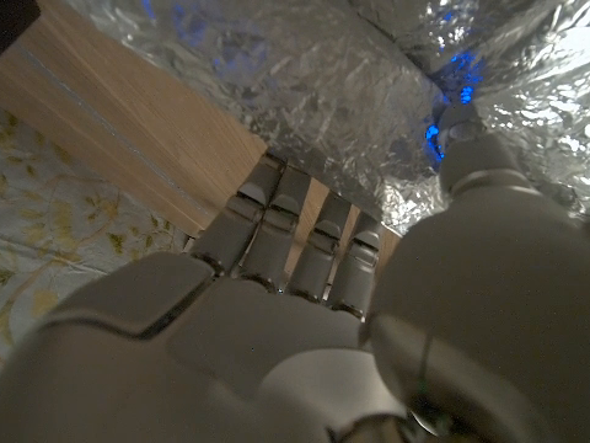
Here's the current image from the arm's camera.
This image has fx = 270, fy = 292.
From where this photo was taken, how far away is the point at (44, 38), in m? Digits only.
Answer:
0.236
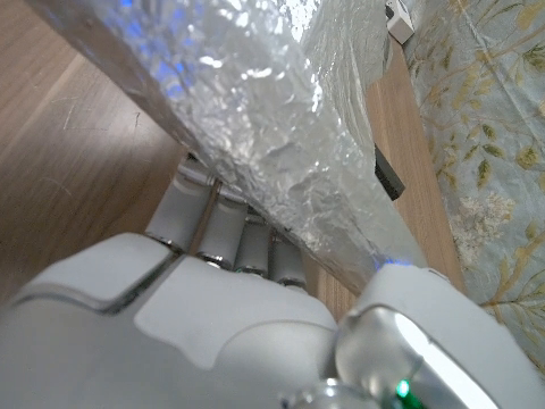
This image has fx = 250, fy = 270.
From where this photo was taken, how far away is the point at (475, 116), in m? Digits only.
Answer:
0.505
